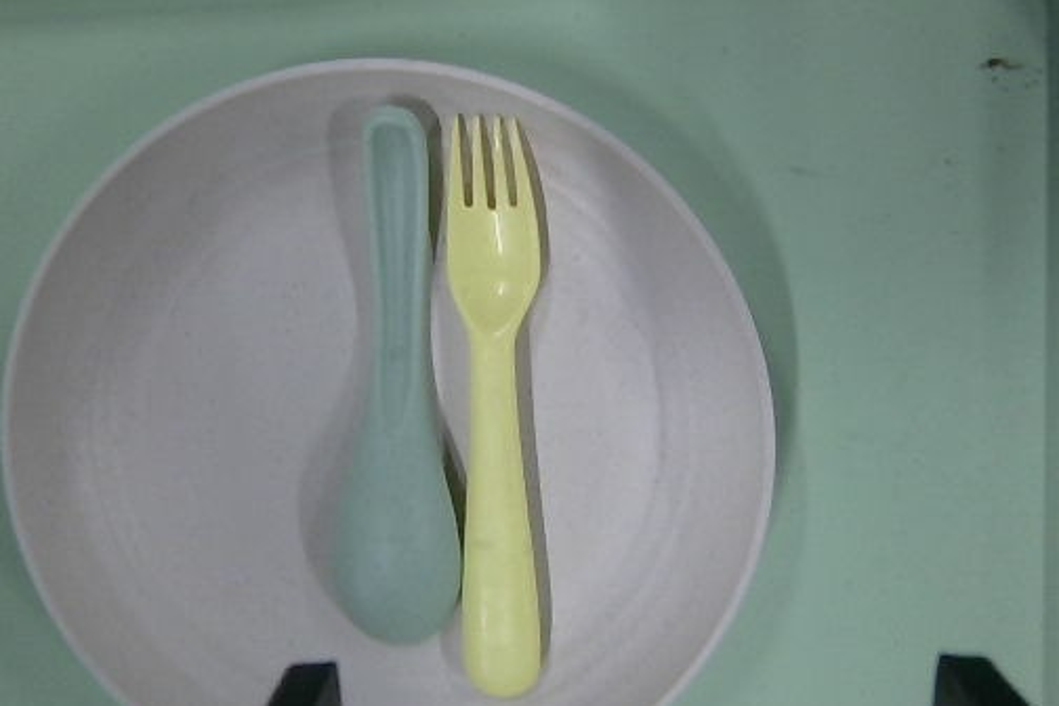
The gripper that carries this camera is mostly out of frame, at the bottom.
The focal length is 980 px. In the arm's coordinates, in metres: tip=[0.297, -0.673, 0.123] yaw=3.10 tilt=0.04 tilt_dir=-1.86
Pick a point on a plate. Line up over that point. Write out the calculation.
Plate: at (188, 358)
Where the gripper would land: (597, 503)
Gap right in the image ~ -0.113 m
Gap up in the image ~ 0.045 m
Image right, in the arm's axes = (cos(yaw), sin(yaw)) = (cos(3.10), sin(3.10)) = (-0.999, 0.042)
Image up, in the arm's axes = (-sin(yaw), cos(yaw)) = (-0.042, -0.999)
Move = gap right * image right + gap up * image up = -0.113 * (-0.999, 0.042) + 0.045 * (-0.042, -0.999) = (0.111, -0.050) m
Target = tip + move = (0.297, -0.673) + (0.111, -0.050) = (0.408, -0.723) m
Distance to move = sqrt(0.111**2 + (-0.050)**2) = 0.122 m
Lined up already (within 0.02 m)? 0.122 >= 0.02, so no
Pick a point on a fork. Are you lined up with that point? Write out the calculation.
Fork: at (492, 206)
Where the gripper would land: (597, 503)
Gap right in the image ~ -0.028 m
Gap up in the image ~ 0.085 m
Image right, in the arm's axes = (cos(yaw), sin(yaw)) = (cos(3.10), sin(3.10)) = (-0.999, 0.042)
Image up, in the arm's axes = (-sin(yaw), cos(yaw)) = (-0.042, -0.999)
Move = gap right * image right + gap up * image up = -0.028 * (-0.999, 0.042) + 0.085 * (-0.042, -0.999) = (0.024, -0.086) m
Target = tip + move = (0.297, -0.673) + (0.024, -0.086) = (0.321, -0.759) m
Distance to move = sqrt(0.024**2 + (-0.086)**2) = 0.089 m
Lined up (within 0.02 m)? 0.089 >= 0.02, so no
